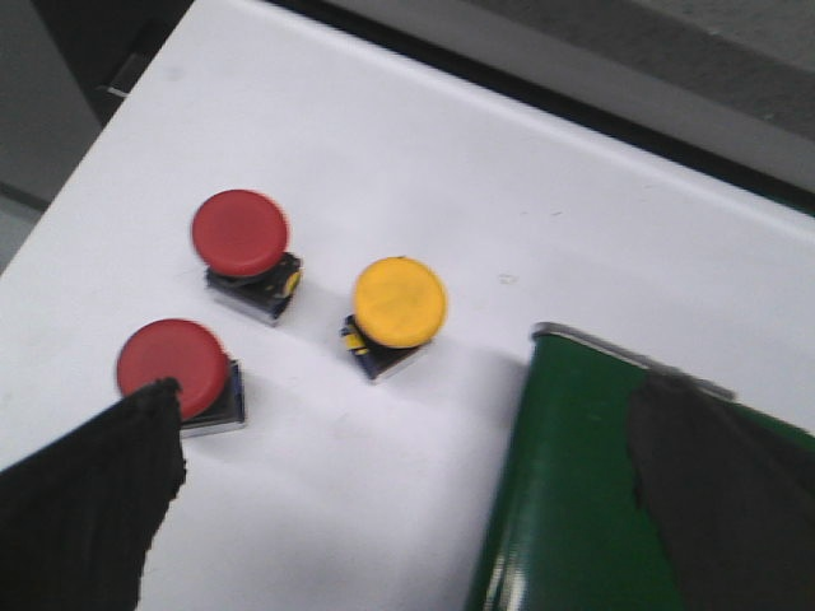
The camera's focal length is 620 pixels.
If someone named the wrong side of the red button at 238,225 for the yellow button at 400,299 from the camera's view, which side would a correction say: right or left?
right

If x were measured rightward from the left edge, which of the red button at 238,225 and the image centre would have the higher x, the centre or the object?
the centre

